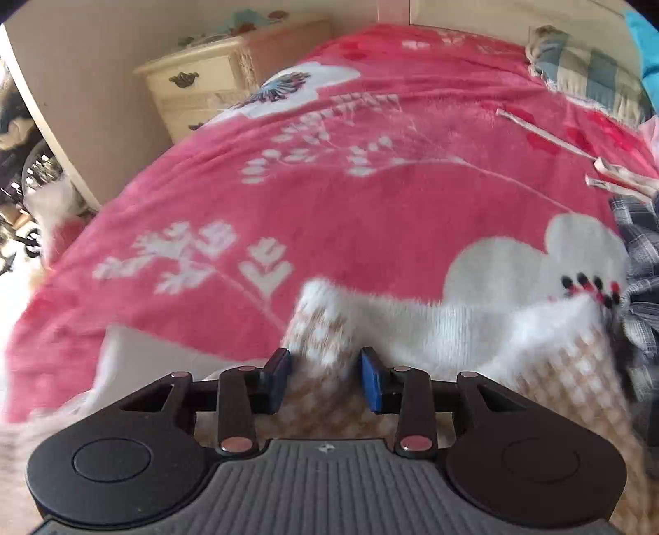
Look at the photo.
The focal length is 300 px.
how far is it point (x=276, y=224) to point (x=363, y=64)
[cm] Return JSON.
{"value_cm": 34.7}
How far is point (x=139, y=74) away from point (x=553, y=471) in cm? Return JSON.
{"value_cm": 127.4}
Let me know the depth of point (x=509, y=310). [cm] Return JSON.
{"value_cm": 15.8}
